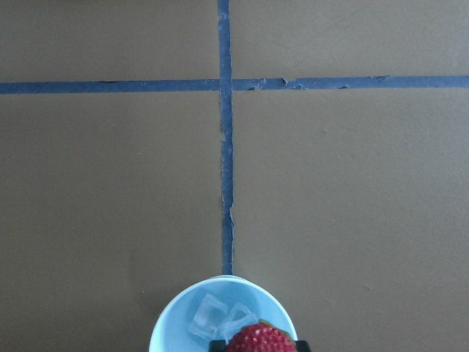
The ice cube at [212, 311], length end to end, in m? Format: JSON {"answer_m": 0.028}
How far apart, point to point, are the ice cube at [212, 311] and the strawberry at [261, 336], in m? Format: JSON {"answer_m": 0.108}
Order the ice cube at [212, 311] and the strawberry at [261, 336] by distance to the camera: which is closest? Format: JSON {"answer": "strawberry"}
I need the width of the ice cube at [212, 311]. Give it in m. Format: JSON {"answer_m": 0.019}
